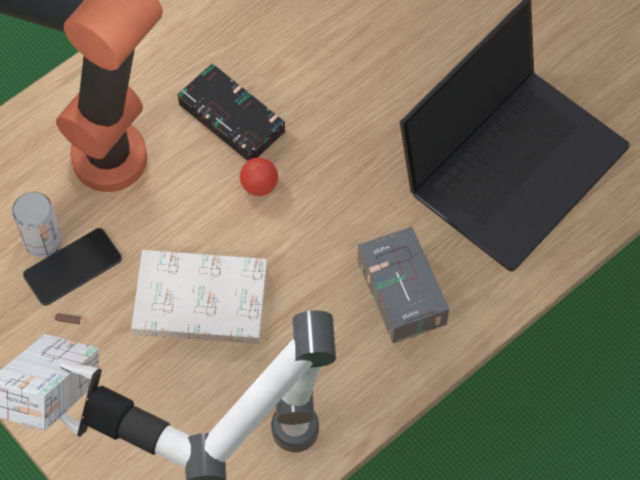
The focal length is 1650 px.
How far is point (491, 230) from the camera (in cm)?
280.7
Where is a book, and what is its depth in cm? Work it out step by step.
Position in the image: (199, 297)
Endpoints: (136, 292), (262, 301)
Apparent size = √((262 − 136)² + (301 − 292)²) = 126 px
True size ≈ 21.1 cm
Distance from the camera = focal length × true size ÷ apparent size = 1650 × 21.1 ÷ 126 = 276.3 cm
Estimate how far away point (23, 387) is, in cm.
234.9
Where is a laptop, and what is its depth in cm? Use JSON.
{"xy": [504, 146], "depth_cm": 287.8}
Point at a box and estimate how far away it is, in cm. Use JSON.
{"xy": [44, 381], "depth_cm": 236.8}
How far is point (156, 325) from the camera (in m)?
2.713
